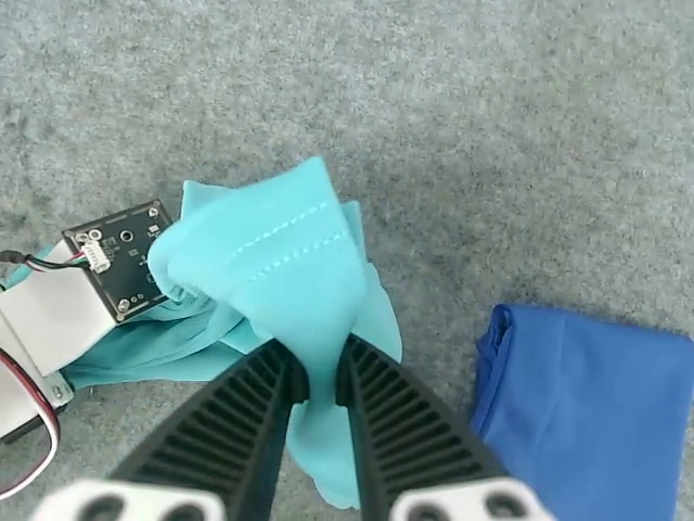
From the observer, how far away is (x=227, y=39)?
0.296 meters

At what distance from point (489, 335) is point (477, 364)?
24 mm

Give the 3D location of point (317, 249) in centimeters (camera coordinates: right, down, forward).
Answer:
(-1.0, -0.3, 12.3)

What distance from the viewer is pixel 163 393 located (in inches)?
11.21

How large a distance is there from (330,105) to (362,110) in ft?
0.067

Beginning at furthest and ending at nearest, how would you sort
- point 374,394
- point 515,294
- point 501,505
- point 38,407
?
point 515,294 > point 38,407 > point 374,394 > point 501,505

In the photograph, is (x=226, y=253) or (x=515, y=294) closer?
(x=226, y=253)

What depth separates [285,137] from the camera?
29.9cm

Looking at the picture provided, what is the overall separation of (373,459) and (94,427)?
251 millimetres

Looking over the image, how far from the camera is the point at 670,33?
338mm

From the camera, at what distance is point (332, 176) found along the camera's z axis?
30.2 centimetres

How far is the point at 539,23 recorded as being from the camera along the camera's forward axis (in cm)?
32.4

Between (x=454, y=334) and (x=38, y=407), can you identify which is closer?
(x=38, y=407)

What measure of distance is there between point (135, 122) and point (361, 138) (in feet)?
0.440

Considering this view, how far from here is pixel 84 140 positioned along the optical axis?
0.283 meters

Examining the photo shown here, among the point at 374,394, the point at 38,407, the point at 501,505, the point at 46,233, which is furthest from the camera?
the point at 46,233

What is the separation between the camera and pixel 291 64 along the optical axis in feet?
0.987

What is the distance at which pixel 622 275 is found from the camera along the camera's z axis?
0.328 meters

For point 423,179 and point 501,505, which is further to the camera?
point 423,179

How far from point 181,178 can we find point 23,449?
0.579 ft

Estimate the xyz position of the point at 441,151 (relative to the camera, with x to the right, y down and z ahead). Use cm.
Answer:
(5.4, -7.0, 31.2)

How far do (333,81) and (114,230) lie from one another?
175 millimetres

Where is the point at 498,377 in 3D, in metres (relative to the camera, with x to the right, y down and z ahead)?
(0.078, 0.064, 0.271)
